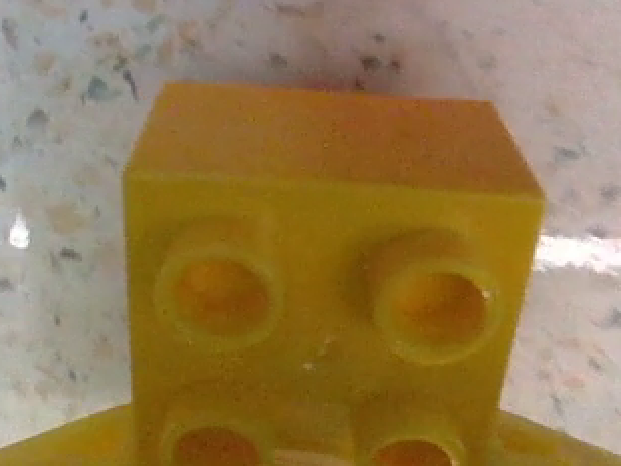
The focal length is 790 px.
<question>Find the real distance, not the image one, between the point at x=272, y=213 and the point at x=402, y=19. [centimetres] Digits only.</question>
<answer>3.0</answer>
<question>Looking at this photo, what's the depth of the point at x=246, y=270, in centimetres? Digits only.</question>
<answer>6.5</answer>
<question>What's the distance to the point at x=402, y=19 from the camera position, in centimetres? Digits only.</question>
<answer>8.1</answer>
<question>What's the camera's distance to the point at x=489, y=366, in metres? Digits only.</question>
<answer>0.070</answer>
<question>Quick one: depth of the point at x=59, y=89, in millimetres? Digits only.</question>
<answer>81</answer>
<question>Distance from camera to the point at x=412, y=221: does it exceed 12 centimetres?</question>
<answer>nope</answer>
